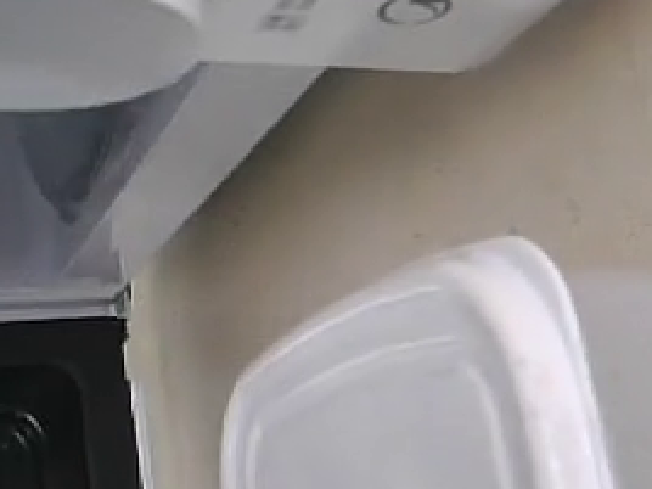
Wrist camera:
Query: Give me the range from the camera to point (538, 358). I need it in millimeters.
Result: 150mm
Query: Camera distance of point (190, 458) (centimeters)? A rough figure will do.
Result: 52cm
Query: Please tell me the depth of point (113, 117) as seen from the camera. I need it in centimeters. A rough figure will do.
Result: 39cm
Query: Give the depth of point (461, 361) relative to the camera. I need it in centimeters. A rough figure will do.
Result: 17cm
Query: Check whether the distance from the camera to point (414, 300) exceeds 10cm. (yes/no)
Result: yes
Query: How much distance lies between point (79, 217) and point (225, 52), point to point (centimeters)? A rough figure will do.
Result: 27cm
